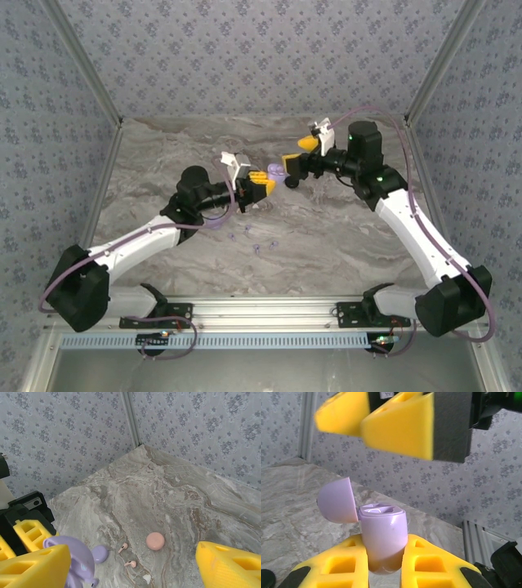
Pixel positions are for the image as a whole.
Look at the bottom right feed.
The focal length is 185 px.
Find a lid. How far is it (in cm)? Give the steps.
Pixel: (338, 502)
Endpoints: (331, 481), (340, 523)
Size in the image = sqrt((340 - 331)**2 + (523 - 481)**2) = 43 px
Actual size ~ 1.8 cm
Depth = focal length * actual size / size in the image = 185 * 1.8 / 43 = 7.7 cm
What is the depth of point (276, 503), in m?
0.51
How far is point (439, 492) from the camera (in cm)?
70.1
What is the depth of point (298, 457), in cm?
77.8
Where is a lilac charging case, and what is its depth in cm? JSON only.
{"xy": [383, 530], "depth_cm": 7.2}
